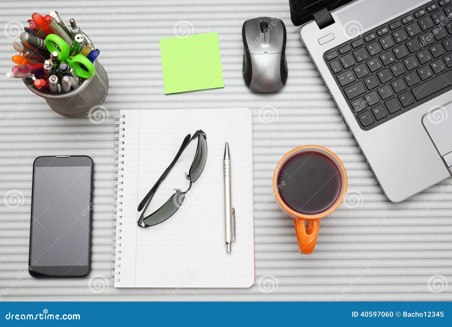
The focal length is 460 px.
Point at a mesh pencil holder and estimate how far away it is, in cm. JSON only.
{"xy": [79, 95], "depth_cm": 51.8}
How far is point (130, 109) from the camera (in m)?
0.574
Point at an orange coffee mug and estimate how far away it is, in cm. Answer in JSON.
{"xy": [309, 190], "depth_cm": 49.6}
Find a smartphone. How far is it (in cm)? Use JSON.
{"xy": [61, 216], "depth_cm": 55.2}
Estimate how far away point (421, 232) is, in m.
0.554
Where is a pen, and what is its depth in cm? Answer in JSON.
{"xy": [228, 201], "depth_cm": 54.4}
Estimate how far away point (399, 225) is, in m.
0.555
